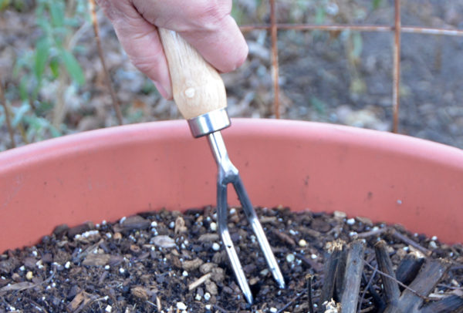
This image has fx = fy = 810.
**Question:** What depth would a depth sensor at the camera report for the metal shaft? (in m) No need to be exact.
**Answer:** Somewhere near 0.57 metres.

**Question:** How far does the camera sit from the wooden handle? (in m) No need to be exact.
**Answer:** That's 0.51 metres.

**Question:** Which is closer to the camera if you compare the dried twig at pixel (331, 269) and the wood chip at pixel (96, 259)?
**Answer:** The dried twig is closer to the camera.

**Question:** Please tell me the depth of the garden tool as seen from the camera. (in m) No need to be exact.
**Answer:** Estimated at 0.52 metres.

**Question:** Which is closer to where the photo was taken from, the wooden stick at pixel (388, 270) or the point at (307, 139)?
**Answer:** That would be the wooden stick at pixel (388, 270).

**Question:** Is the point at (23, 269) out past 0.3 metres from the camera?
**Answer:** yes

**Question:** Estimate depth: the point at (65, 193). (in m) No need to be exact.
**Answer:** The point at (65, 193) sits about 0.58 metres away.

